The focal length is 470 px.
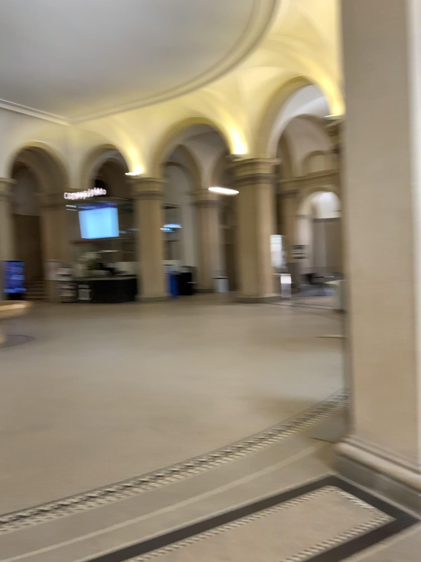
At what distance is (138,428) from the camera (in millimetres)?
4262

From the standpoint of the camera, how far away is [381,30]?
110 inches

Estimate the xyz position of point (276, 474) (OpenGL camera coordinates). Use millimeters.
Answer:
(448, -1343, -3230)

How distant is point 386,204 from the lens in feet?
9.34

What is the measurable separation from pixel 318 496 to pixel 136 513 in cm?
113

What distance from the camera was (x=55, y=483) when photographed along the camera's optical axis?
3.27m

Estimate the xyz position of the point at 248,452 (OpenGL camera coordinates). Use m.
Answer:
(0.28, -1.33, -3.62)

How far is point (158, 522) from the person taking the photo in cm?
272

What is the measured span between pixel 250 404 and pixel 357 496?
1.94 m

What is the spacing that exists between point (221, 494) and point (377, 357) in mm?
1322

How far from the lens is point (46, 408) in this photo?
4.89 meters

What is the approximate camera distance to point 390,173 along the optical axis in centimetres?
281

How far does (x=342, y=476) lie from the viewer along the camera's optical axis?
10.3 feet

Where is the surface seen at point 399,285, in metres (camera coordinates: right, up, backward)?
(1.12, -0.04, -2.80)

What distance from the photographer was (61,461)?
3.63 metres

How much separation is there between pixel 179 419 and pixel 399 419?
2206mm

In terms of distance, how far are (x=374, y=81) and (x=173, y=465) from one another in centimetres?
294
